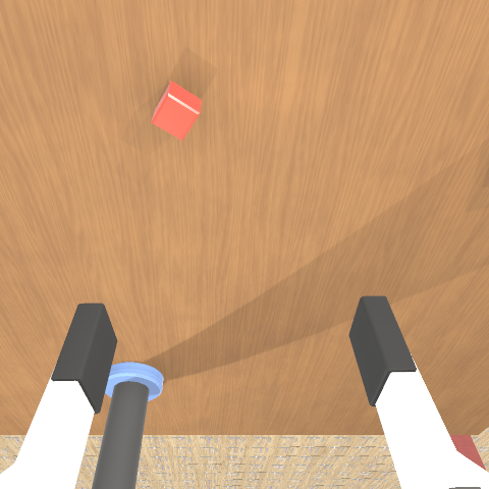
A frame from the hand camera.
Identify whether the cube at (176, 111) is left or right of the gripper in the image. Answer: left
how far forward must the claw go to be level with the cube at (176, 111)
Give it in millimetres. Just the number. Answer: 189
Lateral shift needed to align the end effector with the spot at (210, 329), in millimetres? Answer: left 25
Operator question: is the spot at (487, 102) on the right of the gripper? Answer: Yep.
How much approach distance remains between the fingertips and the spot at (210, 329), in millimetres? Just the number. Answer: 225
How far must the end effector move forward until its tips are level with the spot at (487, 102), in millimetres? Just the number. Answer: 215
